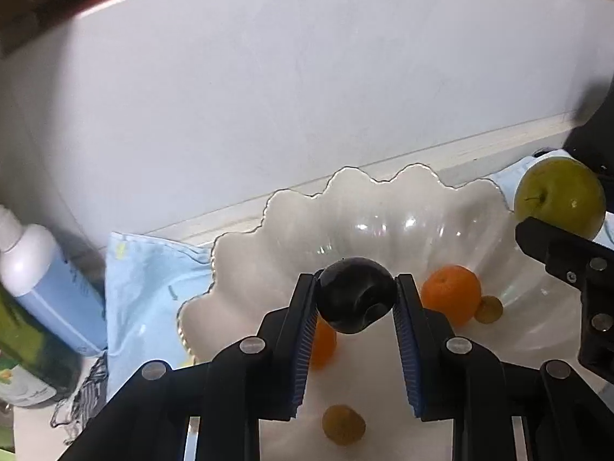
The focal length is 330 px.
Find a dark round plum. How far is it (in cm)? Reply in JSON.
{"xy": [356, 303], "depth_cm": 10.6}
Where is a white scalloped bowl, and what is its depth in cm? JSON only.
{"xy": [251, 264], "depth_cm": 24.0}
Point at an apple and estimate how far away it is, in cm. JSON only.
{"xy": [561, 197], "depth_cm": 12.9}
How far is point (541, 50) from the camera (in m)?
0.31
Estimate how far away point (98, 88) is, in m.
0.16
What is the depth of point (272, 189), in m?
0.28
